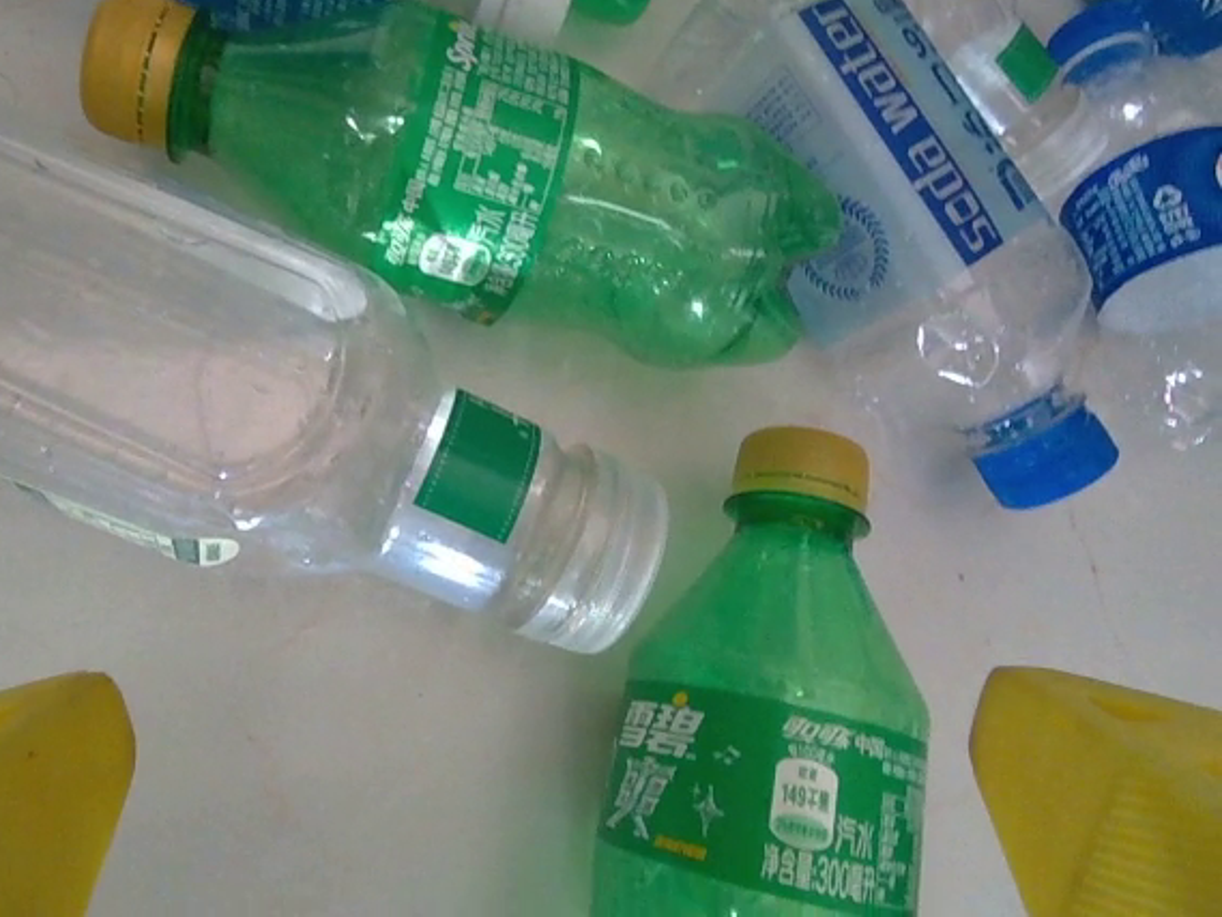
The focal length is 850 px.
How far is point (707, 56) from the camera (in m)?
0.221
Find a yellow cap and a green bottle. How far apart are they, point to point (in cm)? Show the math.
Yellow cap: at (136, 35), depth ~ 16.0 cm
Green bottle: at (765, 787), depth ~ 14.5 cm
Difference in the image plane ~ 17.9 cm
Depth difference = 16.0 - 14.5 = 1.5 cm
Total distance = sqrt(difference in the image plane**2 + depth difference**2) = sqrt(17.9**2 + 1.5**2) = 18.0 cm
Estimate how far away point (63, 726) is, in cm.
8.3
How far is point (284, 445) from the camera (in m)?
0.137
